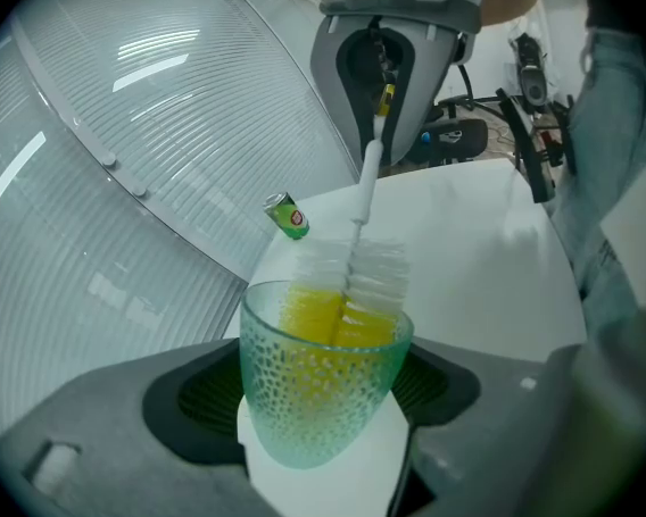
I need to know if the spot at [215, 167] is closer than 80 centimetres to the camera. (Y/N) Y
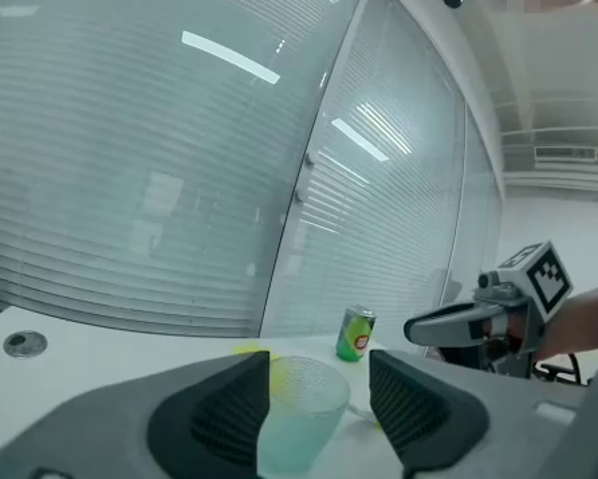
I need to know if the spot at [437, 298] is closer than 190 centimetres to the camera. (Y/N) Y
